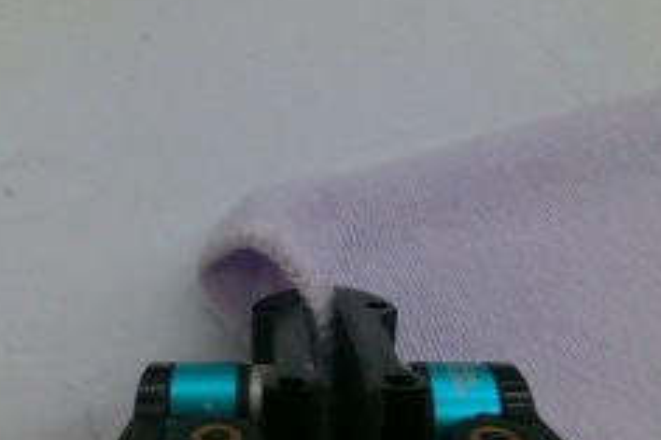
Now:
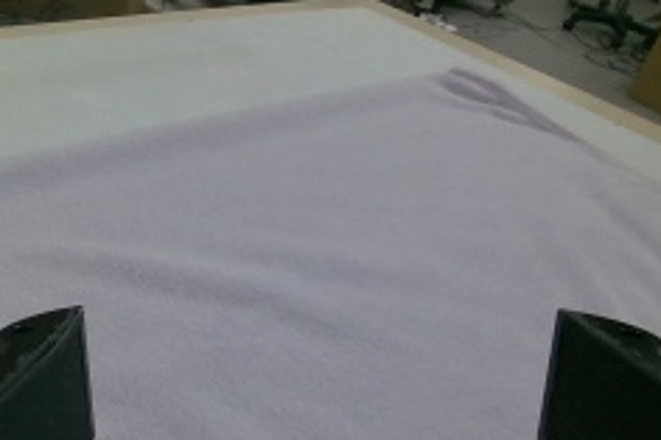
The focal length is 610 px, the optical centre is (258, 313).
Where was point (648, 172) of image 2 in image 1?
out of view
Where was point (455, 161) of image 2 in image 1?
out of view
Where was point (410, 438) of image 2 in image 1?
out of view
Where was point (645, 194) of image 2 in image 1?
out of view
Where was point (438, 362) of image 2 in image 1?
out of view
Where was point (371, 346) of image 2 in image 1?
out of view
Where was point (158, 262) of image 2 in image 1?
[658, 426]
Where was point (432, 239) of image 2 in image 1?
out of view
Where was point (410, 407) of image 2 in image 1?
out of view
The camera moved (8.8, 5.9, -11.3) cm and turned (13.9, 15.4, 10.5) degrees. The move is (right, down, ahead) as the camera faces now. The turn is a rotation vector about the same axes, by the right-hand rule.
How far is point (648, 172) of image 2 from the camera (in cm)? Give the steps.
In image 1: out of view, so can't triangulate
Estimated depth ~ 37.7 cm
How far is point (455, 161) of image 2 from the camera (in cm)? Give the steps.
In image 1: out of view, so can't triangulate
Estimated depth ~ 34.4 cm
